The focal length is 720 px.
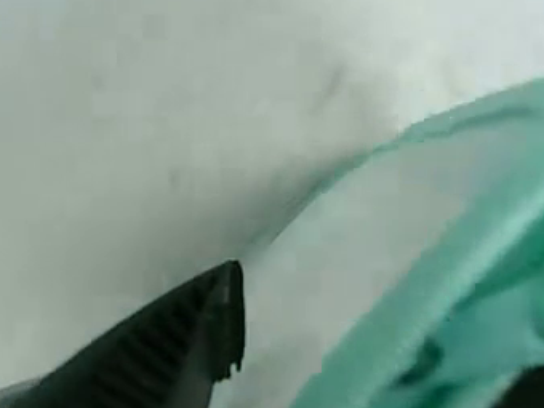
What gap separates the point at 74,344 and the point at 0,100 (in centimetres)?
10.8

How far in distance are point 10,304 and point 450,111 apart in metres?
0.198

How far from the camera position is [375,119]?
282 mm

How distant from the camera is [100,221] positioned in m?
0.303

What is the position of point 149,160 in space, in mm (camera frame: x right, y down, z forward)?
(-51, -18, 299)

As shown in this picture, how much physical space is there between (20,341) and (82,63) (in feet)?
0.393

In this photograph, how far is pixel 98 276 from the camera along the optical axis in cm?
30.4

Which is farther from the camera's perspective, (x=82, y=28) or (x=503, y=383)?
(x=82, y=28)

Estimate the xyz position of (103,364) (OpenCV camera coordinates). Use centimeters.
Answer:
(-2.3, 2.2, 10.1)

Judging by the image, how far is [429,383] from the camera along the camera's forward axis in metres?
0.100

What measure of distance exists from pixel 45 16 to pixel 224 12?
0.255 ft

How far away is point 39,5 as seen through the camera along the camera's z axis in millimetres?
305

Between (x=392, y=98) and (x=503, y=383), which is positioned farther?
(x=392, y=98)

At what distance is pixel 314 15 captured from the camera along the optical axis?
28.5 centimetres

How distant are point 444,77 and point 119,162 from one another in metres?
0.136

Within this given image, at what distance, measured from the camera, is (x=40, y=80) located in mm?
306

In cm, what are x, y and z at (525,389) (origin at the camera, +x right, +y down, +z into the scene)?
(3.3, 2.4, 9.5)

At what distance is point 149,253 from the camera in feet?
0.983

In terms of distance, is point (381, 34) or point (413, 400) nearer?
point (413, 400)

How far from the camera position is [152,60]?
29.7 cm

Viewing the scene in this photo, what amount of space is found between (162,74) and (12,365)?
0.137 m
